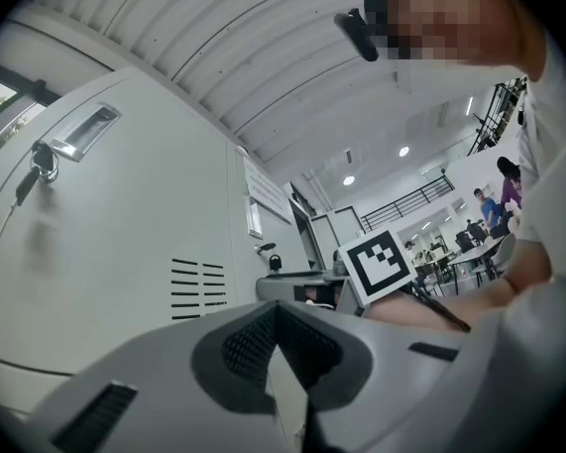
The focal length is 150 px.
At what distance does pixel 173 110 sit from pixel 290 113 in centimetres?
133.8

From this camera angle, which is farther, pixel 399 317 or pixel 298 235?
pixel 298 235

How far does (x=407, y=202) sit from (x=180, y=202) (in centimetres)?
713.9

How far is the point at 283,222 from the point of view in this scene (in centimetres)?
42.9

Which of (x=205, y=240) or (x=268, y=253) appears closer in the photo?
(x=205, y=240)

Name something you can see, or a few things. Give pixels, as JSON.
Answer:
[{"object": "closed door", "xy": [105, 264]}]

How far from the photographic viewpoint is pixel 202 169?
0.710 feet

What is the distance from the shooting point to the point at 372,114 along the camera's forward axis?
122.8cm

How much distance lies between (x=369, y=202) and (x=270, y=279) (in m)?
6.806

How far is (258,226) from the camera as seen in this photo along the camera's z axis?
0.963 feet

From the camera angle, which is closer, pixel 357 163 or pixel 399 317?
pixel 399 317

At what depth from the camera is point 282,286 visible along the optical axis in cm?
17.7

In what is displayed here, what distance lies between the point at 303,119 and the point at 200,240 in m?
1.574

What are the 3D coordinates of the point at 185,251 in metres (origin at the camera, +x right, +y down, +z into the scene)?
(-0.103, 0.026, 0.139)

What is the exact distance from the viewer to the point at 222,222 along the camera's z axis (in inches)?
8.23

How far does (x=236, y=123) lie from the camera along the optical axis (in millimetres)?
1172

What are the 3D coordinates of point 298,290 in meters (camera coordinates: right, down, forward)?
(0.019, 0.075, 0.166)

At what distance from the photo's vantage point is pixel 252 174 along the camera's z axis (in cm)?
38.0
